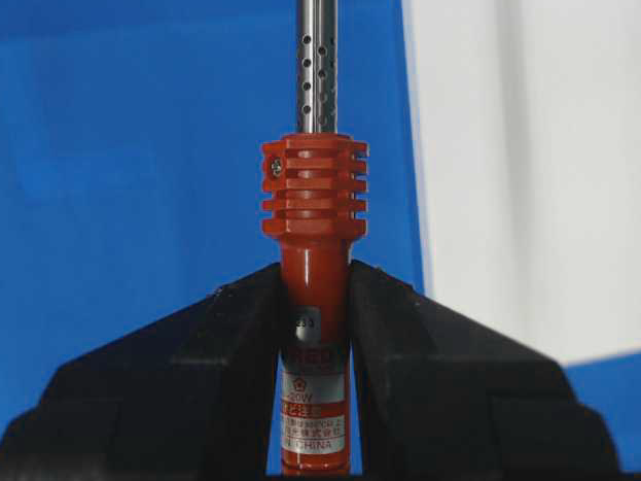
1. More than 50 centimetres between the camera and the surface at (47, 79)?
No.
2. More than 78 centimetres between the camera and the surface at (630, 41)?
No.
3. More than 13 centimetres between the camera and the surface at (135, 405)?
No.
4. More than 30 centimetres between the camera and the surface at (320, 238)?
No.
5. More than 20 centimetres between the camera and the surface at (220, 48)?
Yes.
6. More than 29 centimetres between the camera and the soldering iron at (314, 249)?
No.
